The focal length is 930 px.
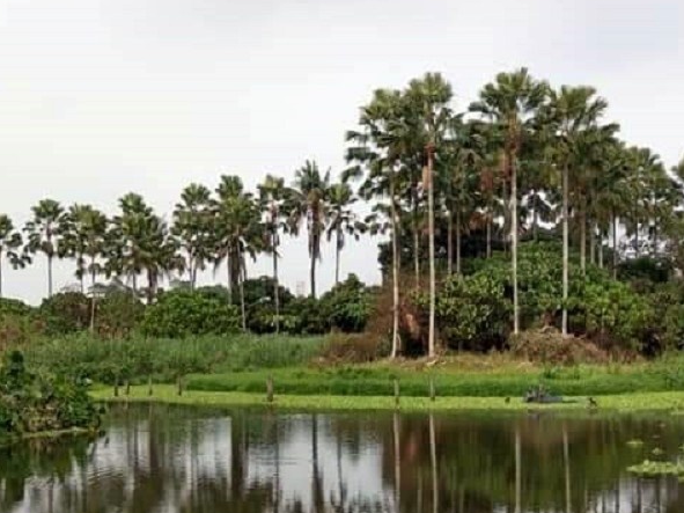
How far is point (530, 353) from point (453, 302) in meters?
4.15

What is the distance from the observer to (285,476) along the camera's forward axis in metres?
14.8

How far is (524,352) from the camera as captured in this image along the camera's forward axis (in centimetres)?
3747

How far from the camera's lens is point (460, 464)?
1576 centimetres

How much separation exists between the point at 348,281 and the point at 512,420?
28.4 meters

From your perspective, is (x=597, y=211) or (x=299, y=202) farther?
(x=299, y=202)

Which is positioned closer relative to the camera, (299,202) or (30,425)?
(30,425)

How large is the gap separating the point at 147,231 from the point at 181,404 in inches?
1020

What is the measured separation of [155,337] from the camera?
45.3 m

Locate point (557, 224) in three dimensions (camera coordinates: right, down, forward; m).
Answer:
(11.72, -1.64, 53.08)

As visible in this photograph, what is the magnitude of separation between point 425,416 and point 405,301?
1514 cm

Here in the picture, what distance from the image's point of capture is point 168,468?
1572 centimetres

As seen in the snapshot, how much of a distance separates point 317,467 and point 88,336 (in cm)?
2814

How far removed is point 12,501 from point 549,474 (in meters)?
8.13

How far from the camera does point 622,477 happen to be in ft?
46.5

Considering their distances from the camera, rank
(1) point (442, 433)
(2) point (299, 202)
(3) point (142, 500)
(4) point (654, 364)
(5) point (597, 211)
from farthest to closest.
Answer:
(2) point (299, 202) → (5) point (597, 211) → (4) point (654, 364) → (1) point (442, 433) → (3) point (142, 500)

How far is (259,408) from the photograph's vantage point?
1096 inches

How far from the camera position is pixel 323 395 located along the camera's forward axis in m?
31.2

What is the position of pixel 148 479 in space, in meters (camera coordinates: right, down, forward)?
(-3.08, 3.56, 14.46)

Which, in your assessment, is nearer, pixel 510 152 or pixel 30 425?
pixel 30 425

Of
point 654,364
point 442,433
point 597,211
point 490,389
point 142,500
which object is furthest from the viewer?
point 597,211

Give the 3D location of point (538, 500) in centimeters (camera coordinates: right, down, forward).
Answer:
(259, 323, 1231)

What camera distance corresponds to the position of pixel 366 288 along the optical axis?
50356 mm
